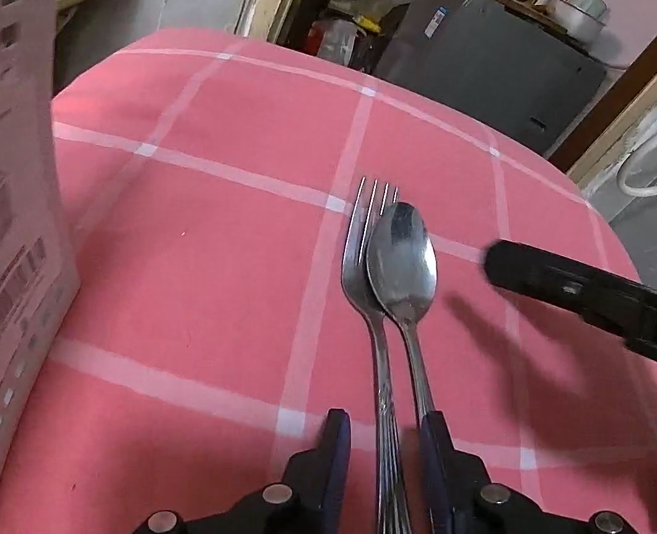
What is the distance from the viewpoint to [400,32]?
1.16m

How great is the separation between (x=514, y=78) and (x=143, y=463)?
1118 mm

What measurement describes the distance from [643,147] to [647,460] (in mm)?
600

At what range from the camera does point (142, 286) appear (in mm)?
129

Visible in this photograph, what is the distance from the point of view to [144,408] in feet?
0.34

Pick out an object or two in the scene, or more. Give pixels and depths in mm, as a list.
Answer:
- steel fork (356, 282): 159 mm
- pink checked tablecloth (205, 278): 139 mm

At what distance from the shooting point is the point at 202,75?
209mm

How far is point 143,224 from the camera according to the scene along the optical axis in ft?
0.48

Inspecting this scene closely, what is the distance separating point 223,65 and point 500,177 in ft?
0.66

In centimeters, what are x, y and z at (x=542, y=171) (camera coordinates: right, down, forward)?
(17.0, -8.4, 27.2)

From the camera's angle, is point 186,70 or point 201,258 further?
point 186,70

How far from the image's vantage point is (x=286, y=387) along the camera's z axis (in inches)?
4.84

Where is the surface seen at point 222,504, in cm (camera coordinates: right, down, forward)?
(-3.4, 6.7, 9.3)

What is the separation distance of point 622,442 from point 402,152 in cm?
20.6

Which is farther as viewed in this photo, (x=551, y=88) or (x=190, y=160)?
(x=551, y=88)

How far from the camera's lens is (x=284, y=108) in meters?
0.21

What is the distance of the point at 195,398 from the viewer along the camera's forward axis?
0.363 ft

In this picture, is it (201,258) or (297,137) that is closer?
(201,258)
